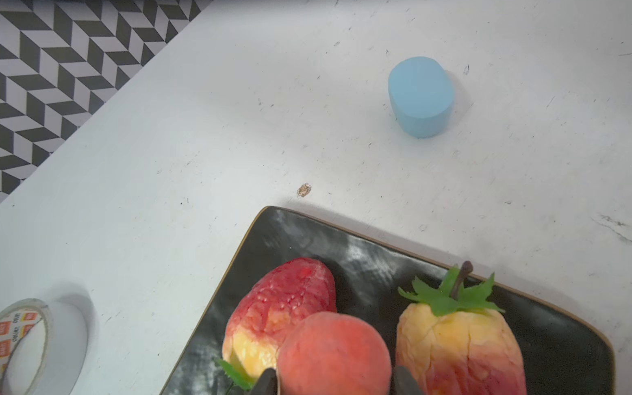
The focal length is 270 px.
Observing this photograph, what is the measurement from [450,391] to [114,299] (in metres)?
0.250

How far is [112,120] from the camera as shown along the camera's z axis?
0.335 m

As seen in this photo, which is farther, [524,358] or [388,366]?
[524,358]

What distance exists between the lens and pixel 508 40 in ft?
0.714

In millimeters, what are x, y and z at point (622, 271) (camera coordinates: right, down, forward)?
(154, 35, 139)

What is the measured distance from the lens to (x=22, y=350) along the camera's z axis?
225mm

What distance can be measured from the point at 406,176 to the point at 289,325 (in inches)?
4.82

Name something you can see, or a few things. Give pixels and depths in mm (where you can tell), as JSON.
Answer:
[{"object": "peach ball", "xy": [333, 355]}, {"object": "tape roll", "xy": [15, 367], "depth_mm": 220}, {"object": "dark plate", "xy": [333, 249], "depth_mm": 174}, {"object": "light-blue blob", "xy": [421, 96], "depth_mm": 198}]

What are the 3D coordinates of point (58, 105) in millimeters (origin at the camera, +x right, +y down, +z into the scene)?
(-341, -113, 359)

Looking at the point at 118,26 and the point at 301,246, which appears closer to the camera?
the point at 301,246

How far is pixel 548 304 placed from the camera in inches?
5.20

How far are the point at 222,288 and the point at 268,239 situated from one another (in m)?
0.044

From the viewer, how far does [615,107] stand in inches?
6.86

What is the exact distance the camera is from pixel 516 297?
136 mm

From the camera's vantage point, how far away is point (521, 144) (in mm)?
180

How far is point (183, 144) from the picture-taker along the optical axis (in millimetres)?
275

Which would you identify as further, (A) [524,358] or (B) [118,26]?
(B) [118,26]
